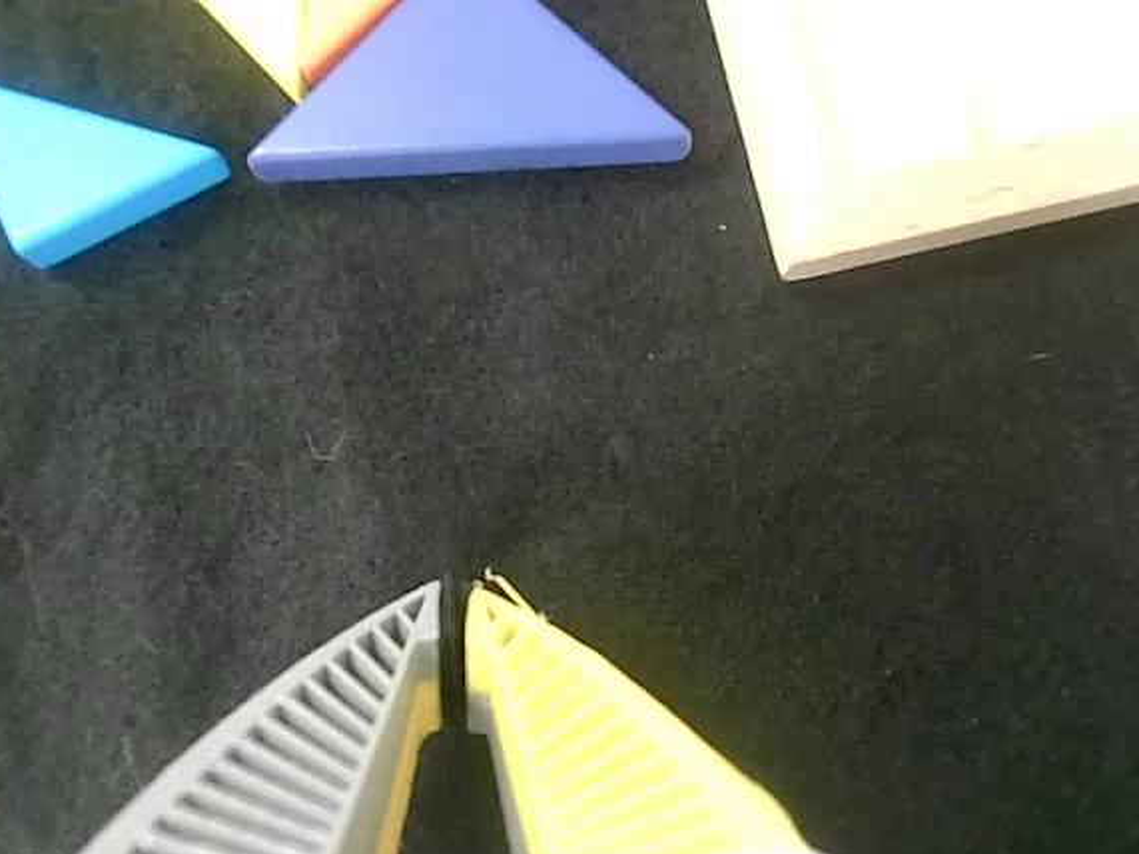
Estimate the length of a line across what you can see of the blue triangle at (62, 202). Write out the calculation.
True size ≈ 2.5 cm
Edges: (44, 267), (89, 112)
Size in the image = √((89 - 44)² + (267 - 112)²) = 161 px
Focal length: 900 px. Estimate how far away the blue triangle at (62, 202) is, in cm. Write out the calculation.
Depth = focal length × true size / size in the image = 900 × 2.5 / 161 = 14.0 cm
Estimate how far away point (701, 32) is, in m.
0.140
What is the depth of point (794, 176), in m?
0.133
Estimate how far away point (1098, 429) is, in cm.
13.2
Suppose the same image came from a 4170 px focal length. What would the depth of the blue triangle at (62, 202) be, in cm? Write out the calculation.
Depth = focal length × true size / size in the image = 4170 × 2.5 / 161 = 64.8 cm
